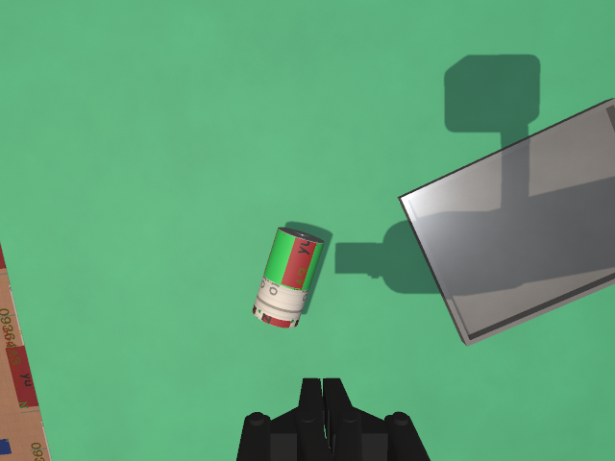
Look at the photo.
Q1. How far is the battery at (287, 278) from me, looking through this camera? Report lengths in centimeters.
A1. 26.2cm

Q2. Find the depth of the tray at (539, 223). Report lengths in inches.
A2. 11.4in

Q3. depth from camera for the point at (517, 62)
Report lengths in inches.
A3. 10.9in

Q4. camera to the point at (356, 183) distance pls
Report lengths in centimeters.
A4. 28.7cm

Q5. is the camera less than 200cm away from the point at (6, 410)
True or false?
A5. true

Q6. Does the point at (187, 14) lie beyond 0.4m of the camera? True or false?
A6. false

